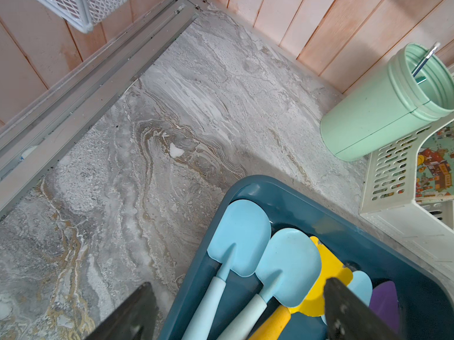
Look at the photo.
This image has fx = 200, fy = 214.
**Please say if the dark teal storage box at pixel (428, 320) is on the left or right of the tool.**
right

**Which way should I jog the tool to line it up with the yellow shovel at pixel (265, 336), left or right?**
right

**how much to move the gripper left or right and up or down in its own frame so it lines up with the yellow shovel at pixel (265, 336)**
right by 2.8 centimeters, down by 15.9 centimeters

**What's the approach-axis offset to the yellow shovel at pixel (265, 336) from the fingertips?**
around 5.7 centimeters

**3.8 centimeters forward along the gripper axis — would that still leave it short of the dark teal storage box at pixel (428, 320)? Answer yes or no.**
yes

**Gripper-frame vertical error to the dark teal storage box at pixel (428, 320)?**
down by 19.3 centimeters

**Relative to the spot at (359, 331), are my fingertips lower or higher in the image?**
higher

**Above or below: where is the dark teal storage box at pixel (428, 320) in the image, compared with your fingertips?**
below

